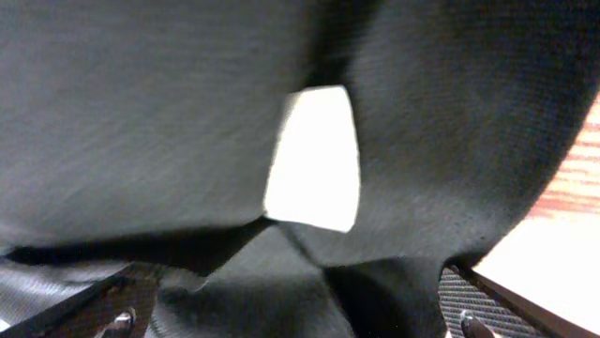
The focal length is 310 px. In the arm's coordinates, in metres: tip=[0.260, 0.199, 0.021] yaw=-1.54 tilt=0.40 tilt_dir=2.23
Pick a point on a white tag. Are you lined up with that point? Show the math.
White tag: at (313, 186)
Spot straight below the gripper: (315, 231)
Error right in the image ≈ -0.001 m
Error up in the image ≈ 0.019 m
Image right, in the arm's axes = (cos(yaw), sin(yaw)) = (cos(-1.54), sin(-1.54)) = (0.031, -1.000)
Image up, in the arm's axes = (-sin(yaw), cos(yaw)) = (1.000, 0.031)
Move = error right × image right + error up × image up = -0.001 × (0.031, -1.000) + 0.019 × (1.000, 0.031) = (0.019, 0.002) m
Goal = tip + move = (0.260, 0.199) + (0.019, 0.002) = (0.279, 0.201) m
Distance to move = √(0.019² + 0.002²) = 0.019 m
Lined up (within 0.02 m)? 0.019 < 0.02, so yes
